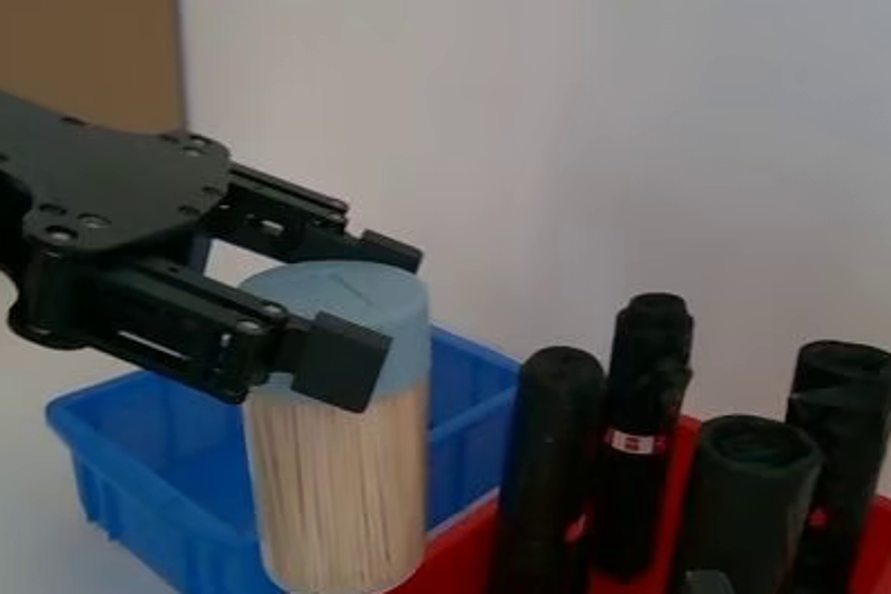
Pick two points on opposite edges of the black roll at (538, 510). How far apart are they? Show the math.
Real size ≈ 3.6 cm
Edge pixels: (498, 505), (582, 517)
Size in the image = √((582 - 498)² + (517 - 505)²) = 85 px
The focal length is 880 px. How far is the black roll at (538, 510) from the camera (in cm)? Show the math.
Depth = focal length × real size / size in the image = 880 × 3.6 / 85 = 37.3 cm
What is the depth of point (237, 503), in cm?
53.2
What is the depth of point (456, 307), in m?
0.753
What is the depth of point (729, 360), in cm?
60.2
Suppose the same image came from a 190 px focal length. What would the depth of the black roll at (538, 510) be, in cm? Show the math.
Depth = focal length × real size / size in the image = 190 × 3.6 / 85 = 8.0 cm
